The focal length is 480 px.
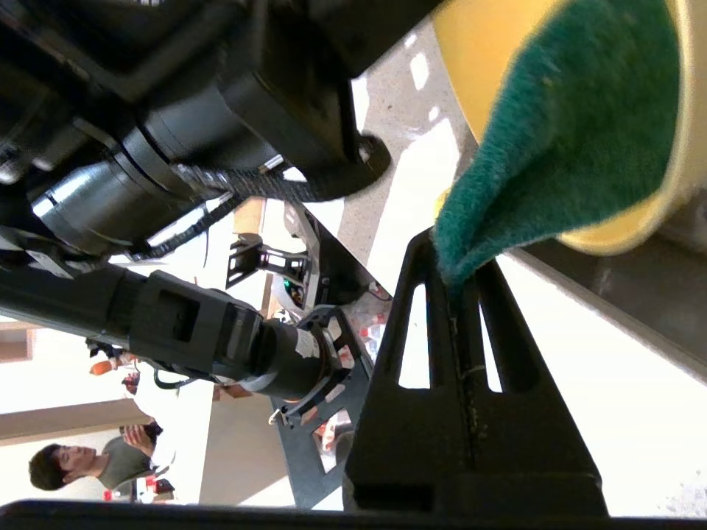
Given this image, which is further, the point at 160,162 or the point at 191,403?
the point at 191,403

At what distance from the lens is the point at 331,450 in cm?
53.5

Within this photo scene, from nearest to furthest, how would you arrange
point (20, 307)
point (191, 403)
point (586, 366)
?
point (586, 366)
point (20, 307)
point (191, 403)

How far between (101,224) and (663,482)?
0.941 ft

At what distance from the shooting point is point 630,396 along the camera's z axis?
0.235 m

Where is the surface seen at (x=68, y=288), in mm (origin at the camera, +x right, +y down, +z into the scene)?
(-215, 18, 384)

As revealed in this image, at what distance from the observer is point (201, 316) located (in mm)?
456

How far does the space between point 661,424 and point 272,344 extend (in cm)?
38.2

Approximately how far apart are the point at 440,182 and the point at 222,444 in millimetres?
1344

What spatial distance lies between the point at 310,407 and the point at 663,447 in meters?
0.412

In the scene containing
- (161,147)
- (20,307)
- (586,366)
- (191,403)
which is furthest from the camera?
(191,403)

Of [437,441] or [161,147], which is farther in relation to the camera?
[161,147]

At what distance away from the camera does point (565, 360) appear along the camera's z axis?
0.896 feet

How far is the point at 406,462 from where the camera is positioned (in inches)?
2.64

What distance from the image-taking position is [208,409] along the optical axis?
4.723ft

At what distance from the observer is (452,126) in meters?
0.374

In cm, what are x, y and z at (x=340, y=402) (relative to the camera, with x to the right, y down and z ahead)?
(-1.3, 15.8, 55.1)

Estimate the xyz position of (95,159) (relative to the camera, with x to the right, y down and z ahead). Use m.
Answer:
(-0.097, -0.040, 0.190)

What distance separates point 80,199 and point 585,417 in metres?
0.274

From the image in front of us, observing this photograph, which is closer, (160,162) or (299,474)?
(160,162)

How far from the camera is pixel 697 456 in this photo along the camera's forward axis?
20.6 centimetres

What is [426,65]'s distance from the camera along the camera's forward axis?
1.338ft

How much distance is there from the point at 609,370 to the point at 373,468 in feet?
0.748
